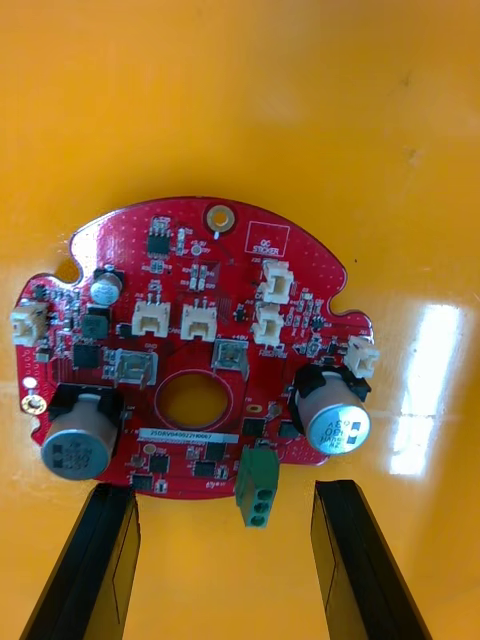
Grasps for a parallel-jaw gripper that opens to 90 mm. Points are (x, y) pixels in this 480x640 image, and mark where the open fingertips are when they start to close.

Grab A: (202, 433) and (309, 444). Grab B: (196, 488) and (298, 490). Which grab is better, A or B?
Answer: B

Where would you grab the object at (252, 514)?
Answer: [[201, 470], [303, 480]]

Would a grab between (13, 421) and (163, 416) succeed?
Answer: Yes

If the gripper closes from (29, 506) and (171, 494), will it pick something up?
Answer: No

